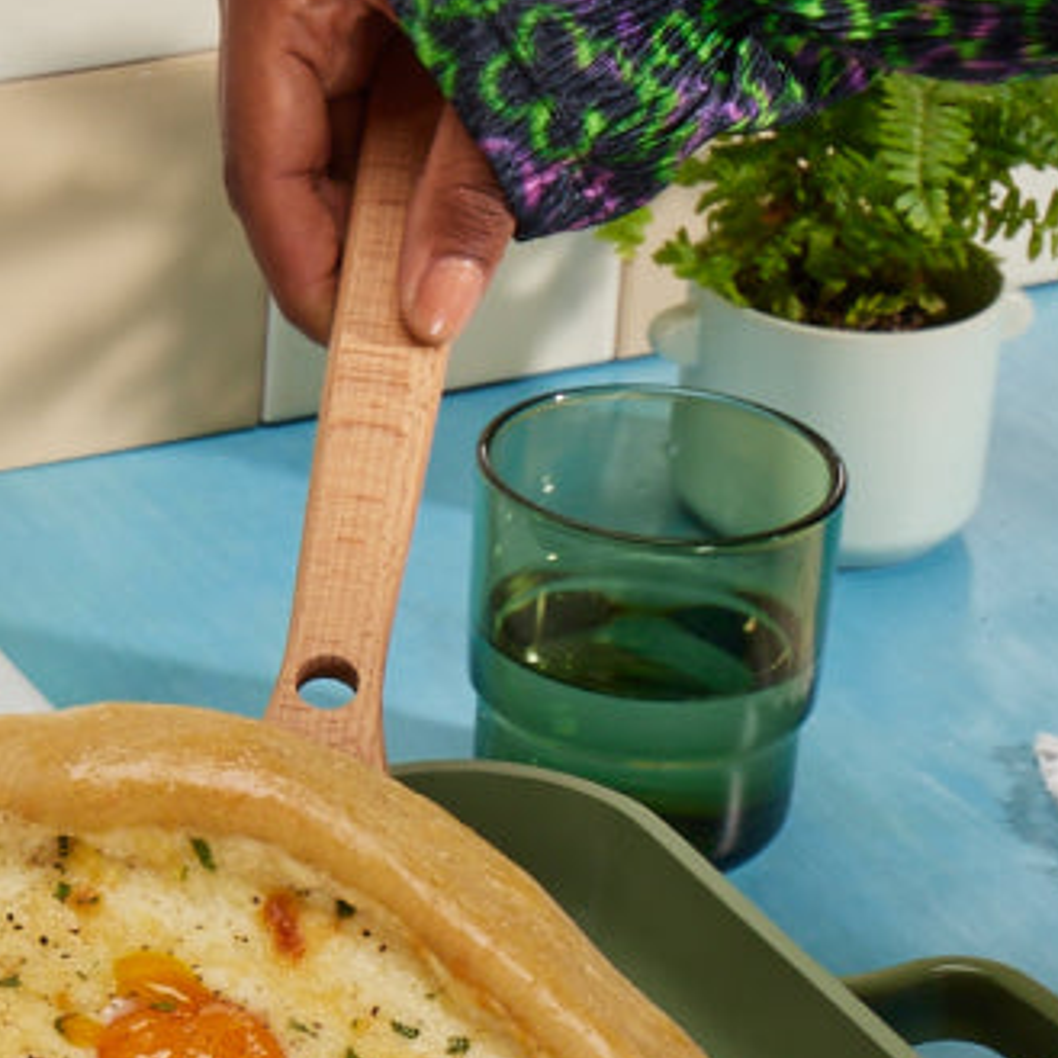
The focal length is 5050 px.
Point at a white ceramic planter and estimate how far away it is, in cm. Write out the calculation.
Location: (866, 406)
Edge pixels: (664, 313), (985, 461)
Size in the image = sqrt((985 - 664)^2 + (461 - 313)^2) = 353 px
Physical size ≈ 8.8 cm
Distance from the camera = focal length * physical size / size in the image = 5050 * 8.8 / 353 = 125.9 cm
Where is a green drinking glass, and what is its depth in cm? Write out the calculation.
Location: (657, 596)
Edge pixels: (619, 384), (715, 860)
Size in the image = sqrt((715 - 619)^2 + (860 - 384)^2) = 486 px
Physical size ≈ 10.9 cm
Distance from the camera = focal length * physical size / size in the image = 5050 * 10.9 / 486 = 113.3 cm
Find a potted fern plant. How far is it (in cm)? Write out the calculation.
Location: (882, 278)
Edge pixels: (792, 413), (1017, 78)
Size in the image = sqrt((1017 - 792)^2 + (413 - 78)^2) = 404 px
Physical size ≈ 10.0 cm
Distance from the camera = focal length * physical size / size in the image = 5050 * 10.0 / 404 = 125.0 cm
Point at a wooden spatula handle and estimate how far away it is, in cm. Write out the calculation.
Location: (364, 445)
Edge pixels: (339, 747), (403, 59)
Size in the image = sqrt((403 - 339)^2 + (747 - 59)^2) = 691 px
Physical size ≈ 13.0 cm
Distance from the camera = focal length * physical size / size in the image = 5050 * 13.0 / 691 = 95.0 cm
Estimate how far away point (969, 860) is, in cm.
116.5
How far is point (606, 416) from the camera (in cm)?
116.5
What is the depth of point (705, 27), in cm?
98.4
